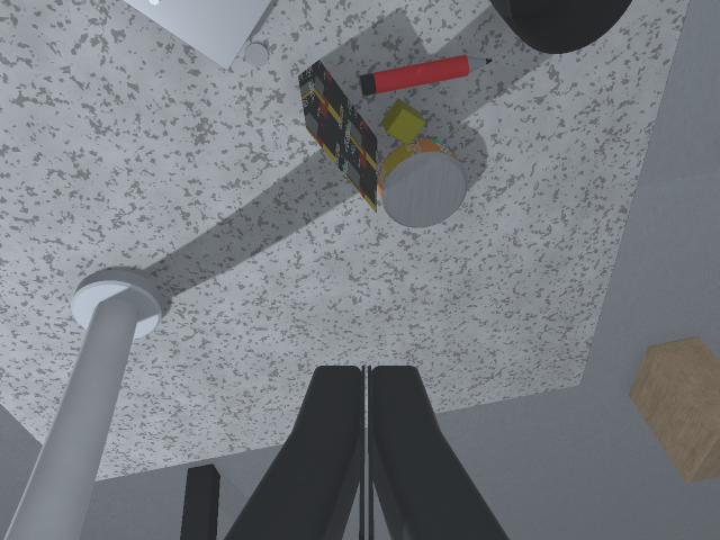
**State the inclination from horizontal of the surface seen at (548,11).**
82°.

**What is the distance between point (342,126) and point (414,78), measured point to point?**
3.0 inches.

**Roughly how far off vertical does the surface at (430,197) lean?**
90°.

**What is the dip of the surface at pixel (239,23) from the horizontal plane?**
0°.

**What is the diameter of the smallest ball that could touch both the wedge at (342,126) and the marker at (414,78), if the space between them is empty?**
0.6 inches.

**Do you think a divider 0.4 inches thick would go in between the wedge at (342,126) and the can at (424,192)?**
Yes.

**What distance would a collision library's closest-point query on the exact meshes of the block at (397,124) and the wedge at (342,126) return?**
0.5 inches.

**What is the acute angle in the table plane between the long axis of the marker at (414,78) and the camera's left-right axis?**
8°.

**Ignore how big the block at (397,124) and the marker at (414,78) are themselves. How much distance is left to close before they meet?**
0.4 inches.

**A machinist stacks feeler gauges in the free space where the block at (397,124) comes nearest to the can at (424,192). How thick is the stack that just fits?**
0.3 inches.

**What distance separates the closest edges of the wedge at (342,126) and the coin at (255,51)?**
1.1 inches.

